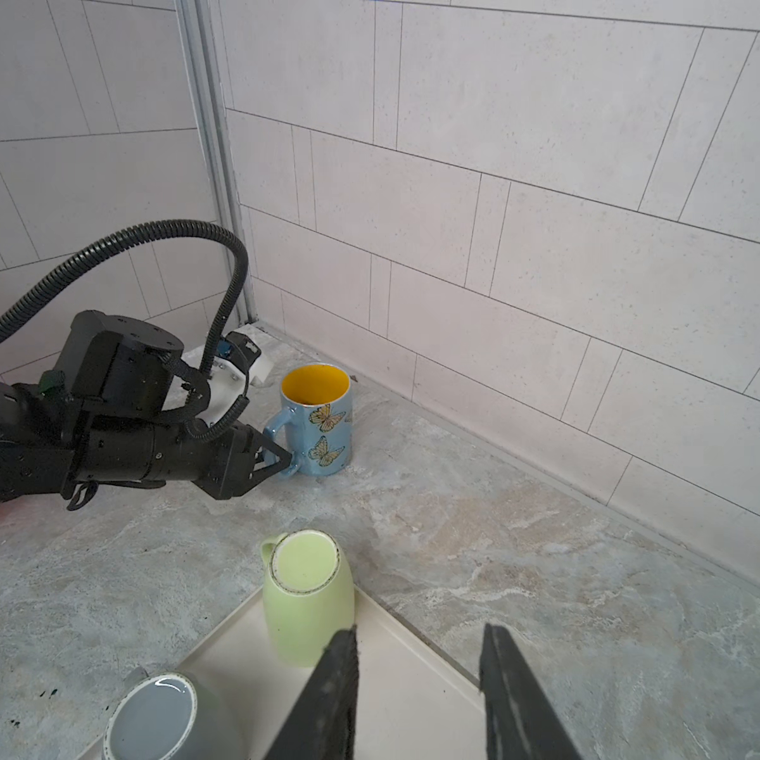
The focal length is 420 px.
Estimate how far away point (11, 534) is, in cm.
46.4
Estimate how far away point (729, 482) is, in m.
0.49
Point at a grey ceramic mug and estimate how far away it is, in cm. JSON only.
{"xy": [171, 721], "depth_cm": 27.0}
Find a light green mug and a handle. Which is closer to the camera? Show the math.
Light green mug: pixel (307, 574), depth ≈ 34.8 cm
Handle: pixel (282, 418), depth ≈ 48.4 cm
Comparison: 34.8 < 48.4
Answer: light green mug
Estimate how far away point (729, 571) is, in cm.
53.4
